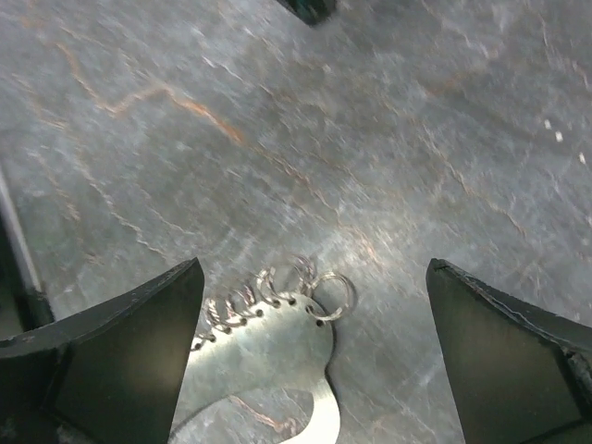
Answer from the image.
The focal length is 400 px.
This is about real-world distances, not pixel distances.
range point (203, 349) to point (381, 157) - 5.4 in
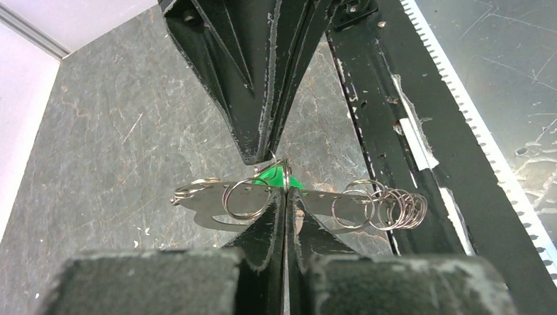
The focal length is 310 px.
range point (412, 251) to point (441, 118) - 6.0 in
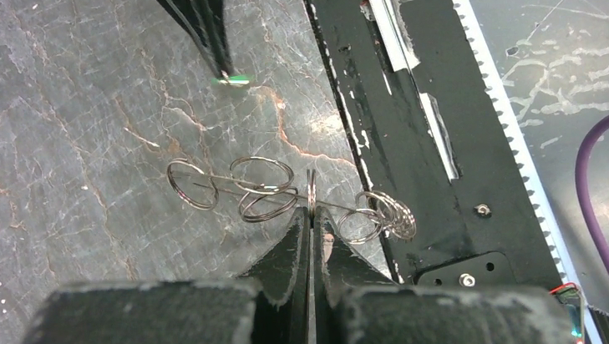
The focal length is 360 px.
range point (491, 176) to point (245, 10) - 9.5 in
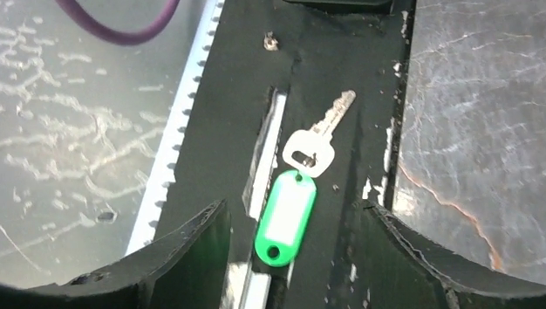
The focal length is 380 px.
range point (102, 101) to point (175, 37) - 2.4 in
